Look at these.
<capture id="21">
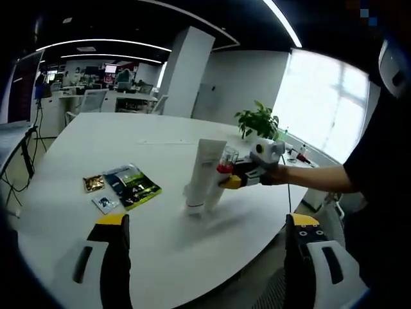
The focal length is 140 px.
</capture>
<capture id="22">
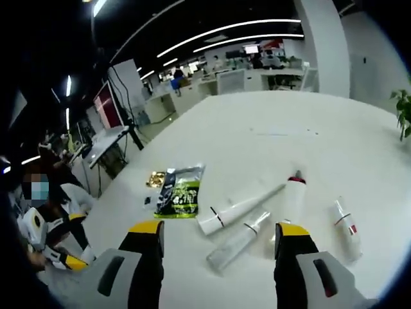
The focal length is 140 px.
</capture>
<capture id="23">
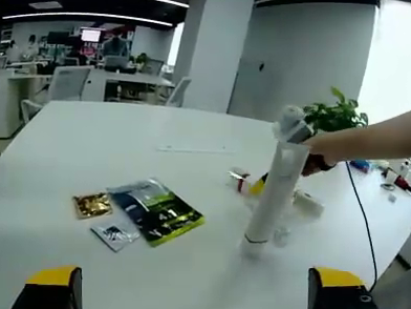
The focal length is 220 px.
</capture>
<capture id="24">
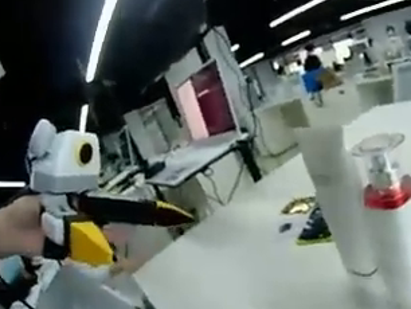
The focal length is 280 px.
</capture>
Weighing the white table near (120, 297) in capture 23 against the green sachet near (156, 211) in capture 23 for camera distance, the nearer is the white table.
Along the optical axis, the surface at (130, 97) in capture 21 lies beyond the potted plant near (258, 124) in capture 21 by 95.6 cm.
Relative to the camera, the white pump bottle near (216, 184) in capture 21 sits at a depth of 29.5 cm.
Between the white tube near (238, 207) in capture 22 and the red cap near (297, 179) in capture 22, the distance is 11.6 cm.
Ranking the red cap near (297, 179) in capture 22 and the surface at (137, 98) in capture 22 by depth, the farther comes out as the surface at (137, 98) in capture 22.
